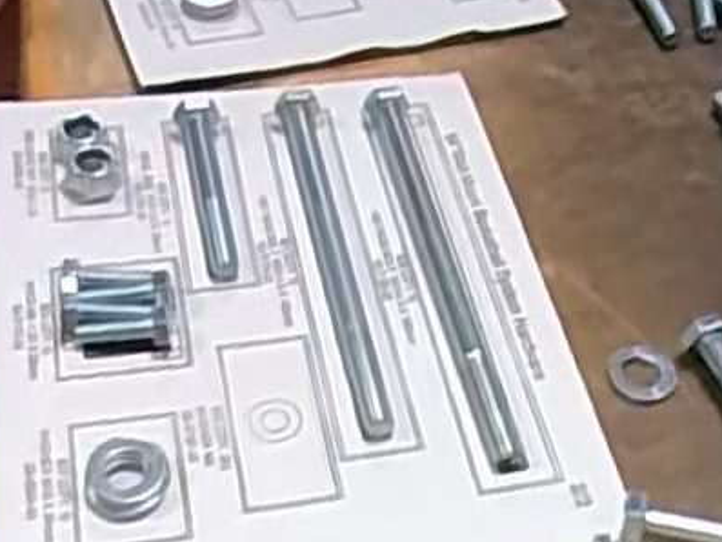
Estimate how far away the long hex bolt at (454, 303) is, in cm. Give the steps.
Endpoints: (377, 89), (509, 474)
Real size: about 14.3 cm
Size in pixels = sqrt((509 - 377)^2 + (474 - 89)^2) = 407 px
Focal length: about 1280 px
Depth = focal length * real size / size in pixels = 1280 * 14.3 / 407 = 45.0 cm
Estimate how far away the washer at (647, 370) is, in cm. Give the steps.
Endpoints: (607, 374), (678, 374)
Real size: about 2.4 cm
Size in pixels = 678 - 607 = 71 px
Depth = focal length * real size / size in pixels = 1280 * 2.4 / 71 = 43.3 cm
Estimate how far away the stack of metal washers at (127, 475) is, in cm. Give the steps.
Endpoints: (84, 480), (170, 480)
Real size: about 2.6 cm
Size in pixels = 170 - 84 = 86 px
Depth = focal length * real size / size in pixels = 1280 * 2.6 / 86 = 38.7 cm
